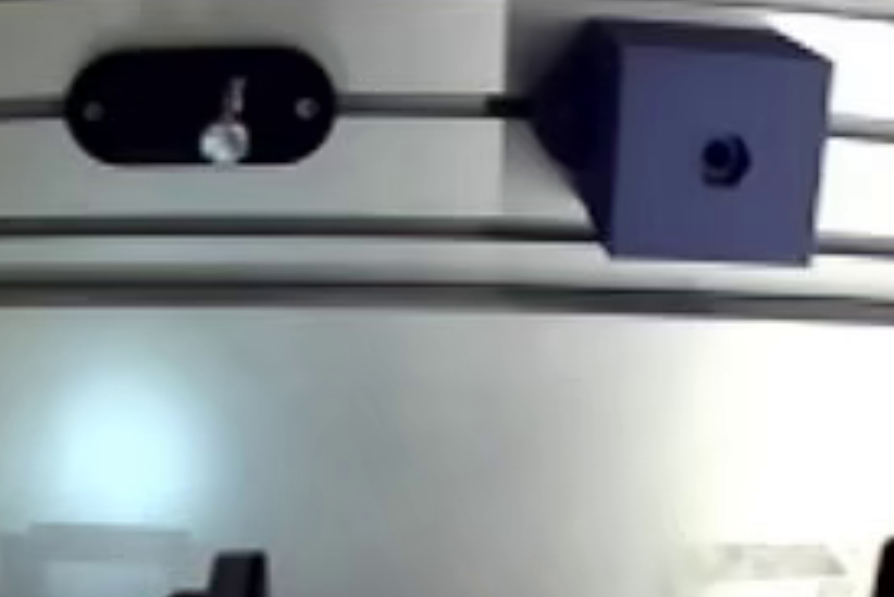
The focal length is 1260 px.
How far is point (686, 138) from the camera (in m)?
0.402
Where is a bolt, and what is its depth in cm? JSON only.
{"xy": [230, 125], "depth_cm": 42.7}
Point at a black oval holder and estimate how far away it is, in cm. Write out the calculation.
Pixel: (138, 112)
Edge pixels: (63, 104), (337, 104)
Size in the image = 337 - 63 = 274 px
True size ≈ 10.5 cm
Distance from the camera = focal length · true size / size in the image = 1260 · 10.5 / 274 = 48.3 cm
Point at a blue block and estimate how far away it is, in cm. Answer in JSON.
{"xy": [706, 145], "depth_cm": 41.0}
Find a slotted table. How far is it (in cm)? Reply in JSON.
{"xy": [611, 432], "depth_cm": 51.6}
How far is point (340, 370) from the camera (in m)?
0.508
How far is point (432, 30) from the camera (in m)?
0.456
